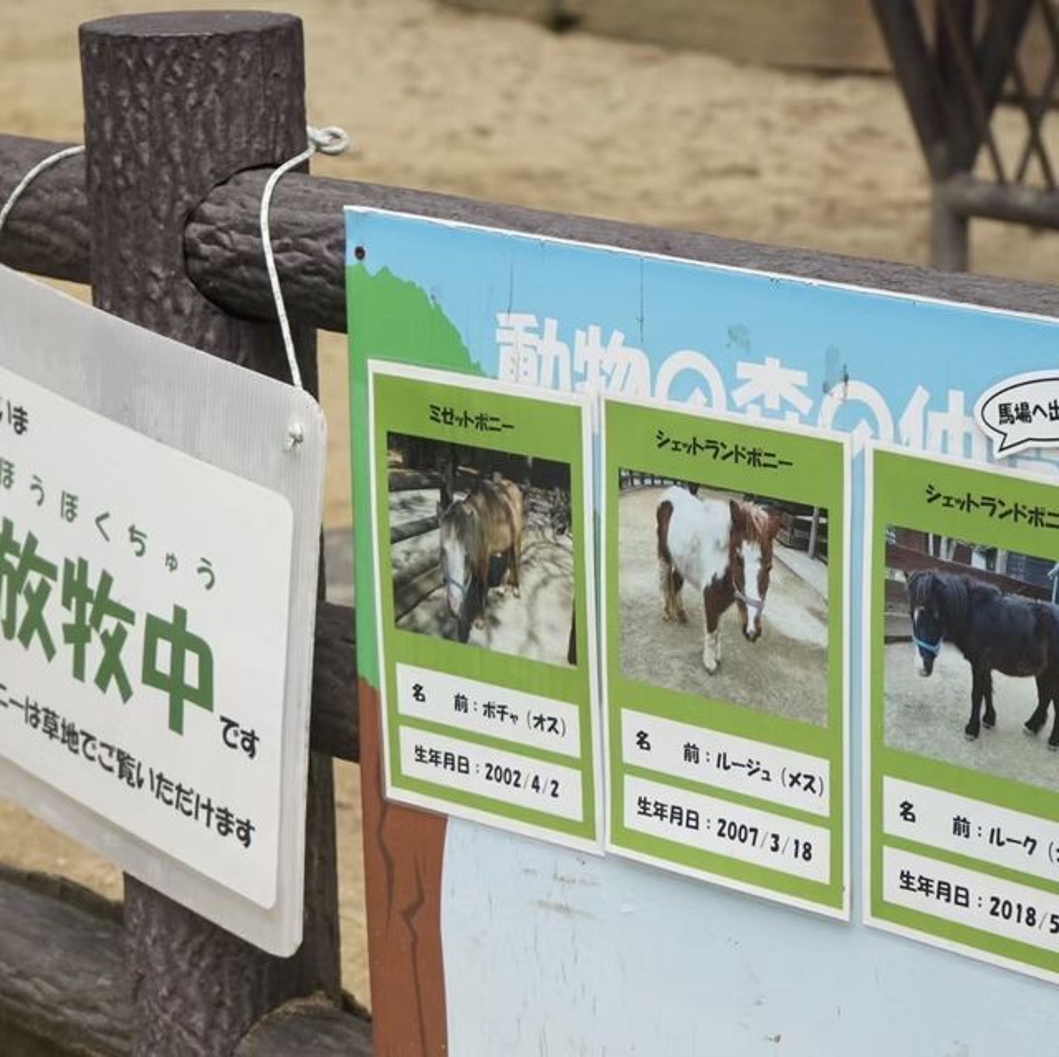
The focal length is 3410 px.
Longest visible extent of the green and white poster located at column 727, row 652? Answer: 30cm
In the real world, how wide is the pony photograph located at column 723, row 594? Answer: 16cm
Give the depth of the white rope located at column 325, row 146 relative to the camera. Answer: 240cm
